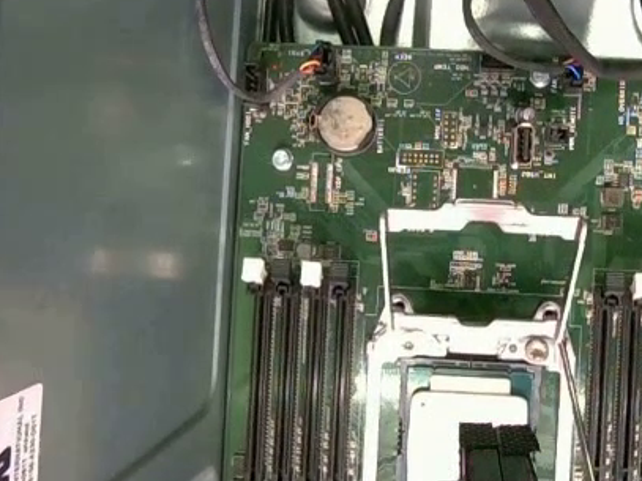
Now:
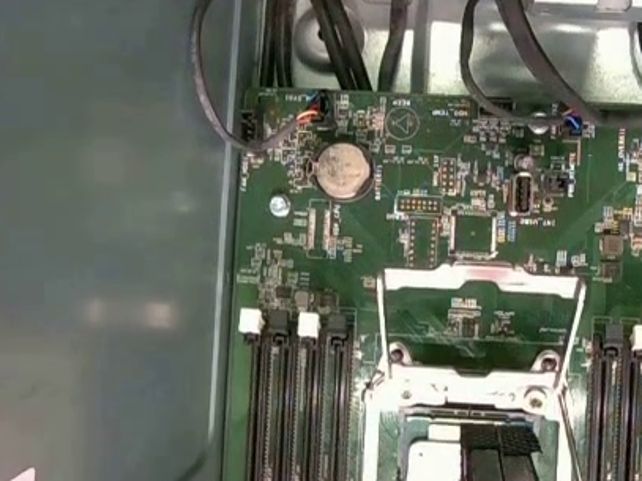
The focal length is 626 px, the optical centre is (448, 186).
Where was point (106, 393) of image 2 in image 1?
[111, 324]
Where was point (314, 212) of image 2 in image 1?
[317, 165]
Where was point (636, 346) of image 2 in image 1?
[637, 294]
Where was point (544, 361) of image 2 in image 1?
[546, 313]
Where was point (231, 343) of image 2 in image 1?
[233, 295]
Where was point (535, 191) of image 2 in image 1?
[536, 144]
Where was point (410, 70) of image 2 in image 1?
[412, 28]
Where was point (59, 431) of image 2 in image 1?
[65, 353]
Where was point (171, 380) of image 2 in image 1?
[174, 324]
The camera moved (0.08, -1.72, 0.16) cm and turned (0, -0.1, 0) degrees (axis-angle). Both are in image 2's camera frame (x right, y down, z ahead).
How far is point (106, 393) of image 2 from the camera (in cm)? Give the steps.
Same point in image 1: (111, 324)
Lens distortion: small
Without the rotation = (111, 324) rotated by (0, 0.1, 0) degrees = (112, 324)
Parallax in y = 324 − 393 = -69 px
Pixels from centre = 324 − 186 = 138 px
Depth = (focal length × move down − pixels from centre × move ahead) ÷ parallax = (626 × (-1.72) − 138 × 0.16) ÷ (-69) = (-1076.72 − 22.08) ÷ (-69) = -1098.8 ÷ (-69) = 15.9 cm
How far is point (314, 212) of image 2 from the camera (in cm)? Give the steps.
Same point in image 1: (317, 165)
Lens distortion: small
Without the rotation = (317, 165) rotated by (0, 0.1, 0) degrees = (318, 165)
Parallax in y = 165 − 212 = -47 px
Pixels from centre = 165 − 186 = -21 px
Depth = (focal length × move down − pixels from centre × move ahead) ÷ parallax = (626 × (-1.72) − (-21) × 0.16) ÷ (-47) = (-1076.72 − (-3.36)) ÷ (-47) = -1073.36 ÷ (-47) = 22.8 cm
